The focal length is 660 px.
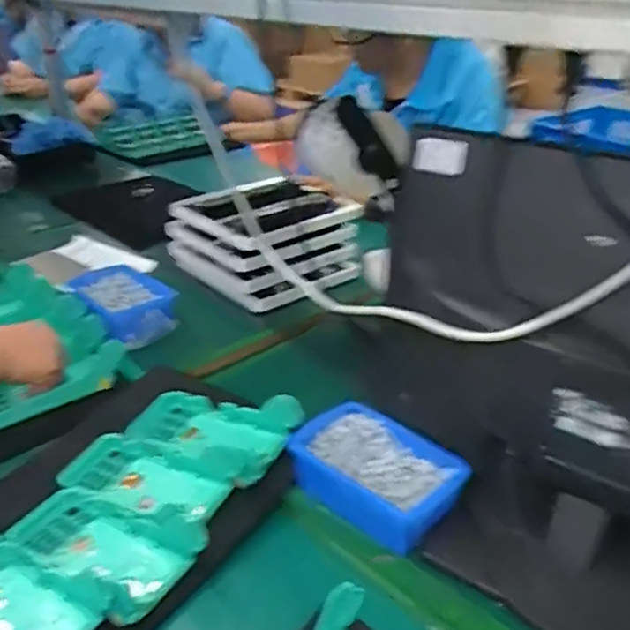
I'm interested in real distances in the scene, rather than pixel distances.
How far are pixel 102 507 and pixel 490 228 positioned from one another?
433mm

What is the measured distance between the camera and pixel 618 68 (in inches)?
18.28

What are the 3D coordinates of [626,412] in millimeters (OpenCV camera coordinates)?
(226, 71, 477)

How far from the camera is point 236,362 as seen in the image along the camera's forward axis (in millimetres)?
867

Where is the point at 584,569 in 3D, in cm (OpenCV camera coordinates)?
(21.1, 20.0, 51.7)

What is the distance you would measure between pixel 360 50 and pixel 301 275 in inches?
18.56

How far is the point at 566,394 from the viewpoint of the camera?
0.504 m

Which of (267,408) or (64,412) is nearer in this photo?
(267,408)

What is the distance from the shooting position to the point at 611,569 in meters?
0.509

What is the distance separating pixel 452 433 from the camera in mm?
603

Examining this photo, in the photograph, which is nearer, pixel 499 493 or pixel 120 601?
pixel 120 601

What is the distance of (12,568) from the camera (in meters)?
0.560

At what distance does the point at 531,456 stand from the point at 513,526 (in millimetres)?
66

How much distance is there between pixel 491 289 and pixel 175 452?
35.3 cm

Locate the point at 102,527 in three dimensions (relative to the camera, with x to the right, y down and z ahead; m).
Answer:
(-0.196, 0.196, 0.609)

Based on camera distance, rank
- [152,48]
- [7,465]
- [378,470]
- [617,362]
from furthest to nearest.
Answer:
1. [152,48]
2. [7,465]
3. [378,470]
4. [617,362]

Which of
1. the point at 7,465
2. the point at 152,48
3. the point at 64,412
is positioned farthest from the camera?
the point at 152,48

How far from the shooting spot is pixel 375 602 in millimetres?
534

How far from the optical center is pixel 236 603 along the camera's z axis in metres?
0.564

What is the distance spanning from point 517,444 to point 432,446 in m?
0.093

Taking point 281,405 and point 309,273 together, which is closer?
point 281,405

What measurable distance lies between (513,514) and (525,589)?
0.193 feet

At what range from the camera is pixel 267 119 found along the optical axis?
1.934 meters
